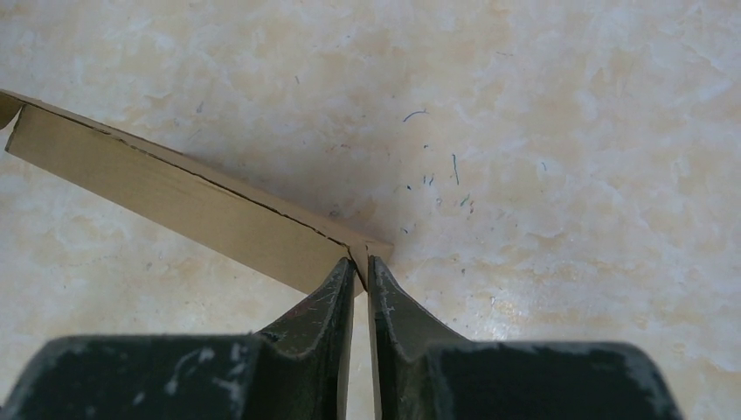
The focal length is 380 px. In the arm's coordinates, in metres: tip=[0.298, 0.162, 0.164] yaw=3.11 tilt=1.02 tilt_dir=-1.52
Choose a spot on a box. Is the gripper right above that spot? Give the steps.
Box: at (255, 227)
Where the gripper would land: (390, 266)
Offset right in the picture ≈ -0.051 m
Offset up in the picture ≈ 0.016 m
Picture right, in the arm's axes = (cos(yaw), sin(yaw)) = (cos(3.11), sin(3.11)) = (-1.000, 0.032)
Picture up, in the arm's axes = (-sin(yaw), cos(yaw)) = (-0.032, -1.000)
Move = offset right · picture right + offset up · picture up = -0.051 · (-1.000, 0.032) + 0.016 · (-0.032, -1.000) = (0.050, -0.018) m
Target = tip + move = (0.298, 0.162) + (0.050, -0.018) = (0.348, 0.144) m
Distance to move = √(0.050² + (-0.018)²) = 0.053 m
Lined up (within 0.02 m)? 0.053 ≥ 0.02, so no
